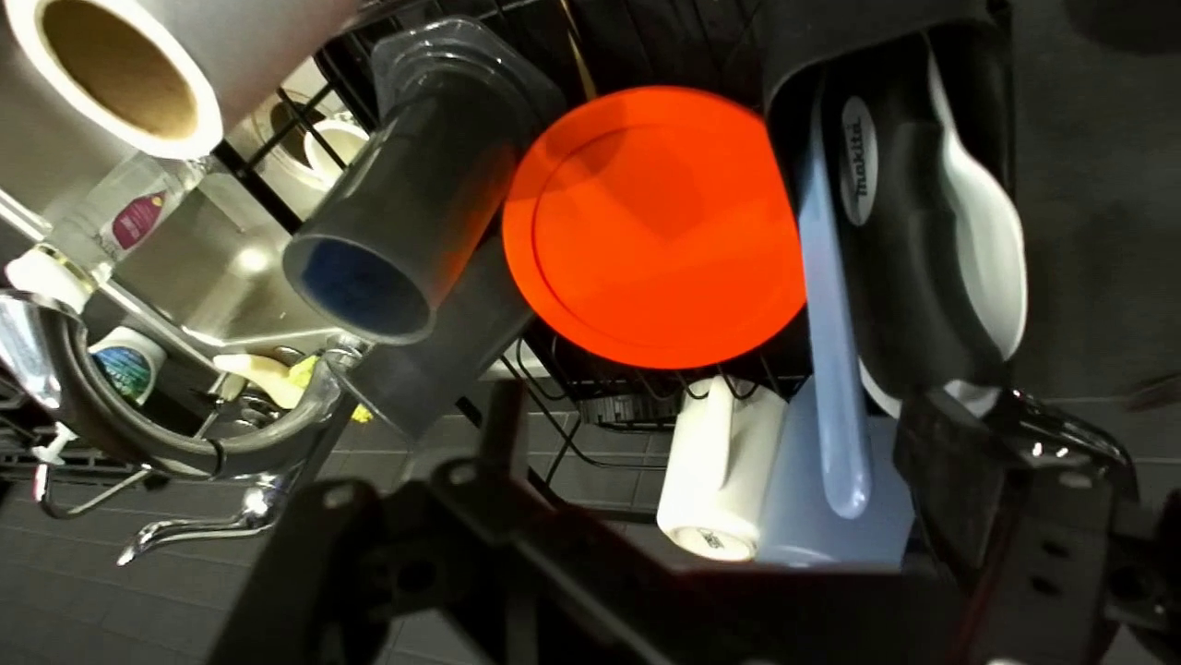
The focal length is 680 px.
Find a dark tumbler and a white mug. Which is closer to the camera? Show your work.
Dark tumbler: at (378, 222), depth ≈ 25.8 cm
White mug: at (709, 471), depth ≈ 43.3 cm
Depths: 25.8 < 43.3
Answer: dark tumbler
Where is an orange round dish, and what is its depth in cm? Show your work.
Pixel: (656, 231)
Edges: (605, 95), (691, 369)
Span in pixels = √((691 - 605)² + (369 - 95)²) = 287 px
Actual span ≈ 15.0 cm
Depth = focal length × actual span / span in pixels = 680 × 15.0 / 287 = 35.5 cm
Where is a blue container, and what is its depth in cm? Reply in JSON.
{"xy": [794, 508], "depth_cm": 38.6}
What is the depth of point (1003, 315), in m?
0.177
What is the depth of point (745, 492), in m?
0.421
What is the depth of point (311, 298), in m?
0.285
